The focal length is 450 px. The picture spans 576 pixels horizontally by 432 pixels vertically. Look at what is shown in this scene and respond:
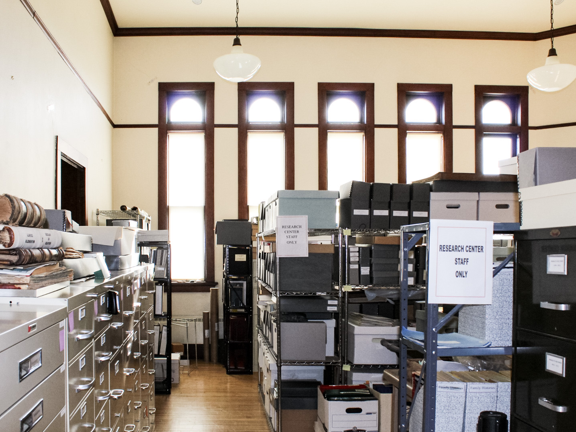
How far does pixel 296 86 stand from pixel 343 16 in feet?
3.53

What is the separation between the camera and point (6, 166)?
288 cm

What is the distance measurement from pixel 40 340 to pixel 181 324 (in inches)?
189

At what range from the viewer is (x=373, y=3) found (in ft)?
18.0

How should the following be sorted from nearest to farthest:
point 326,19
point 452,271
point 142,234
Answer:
1. point 452,271
2. point 142,234
3. point 326,19

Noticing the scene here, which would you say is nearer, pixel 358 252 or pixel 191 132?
pixel 358 252

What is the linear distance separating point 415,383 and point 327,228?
1.46 m

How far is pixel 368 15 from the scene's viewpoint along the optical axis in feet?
19.0

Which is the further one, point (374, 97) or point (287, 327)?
point (374, 97)

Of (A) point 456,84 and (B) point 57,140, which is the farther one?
(A) point 456,84

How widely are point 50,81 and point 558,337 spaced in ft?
12.5

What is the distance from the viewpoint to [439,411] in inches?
73.5

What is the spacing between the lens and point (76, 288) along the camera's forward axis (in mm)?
1710

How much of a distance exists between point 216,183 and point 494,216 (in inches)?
145

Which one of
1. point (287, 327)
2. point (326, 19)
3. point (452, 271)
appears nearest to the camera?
point (452, 271)

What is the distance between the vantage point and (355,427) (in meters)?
2.85

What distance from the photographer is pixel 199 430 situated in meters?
3.57

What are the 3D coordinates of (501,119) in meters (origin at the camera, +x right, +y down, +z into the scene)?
(3.05, -1.38, 6.31)

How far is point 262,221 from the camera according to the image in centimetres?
454

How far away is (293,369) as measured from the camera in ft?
12.1

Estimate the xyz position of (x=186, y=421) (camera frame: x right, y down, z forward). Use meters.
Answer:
(-0.84, 1.71, 3.75)

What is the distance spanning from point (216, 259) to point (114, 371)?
392cm

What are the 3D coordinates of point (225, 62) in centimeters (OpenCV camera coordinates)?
(-54, -133, 389)
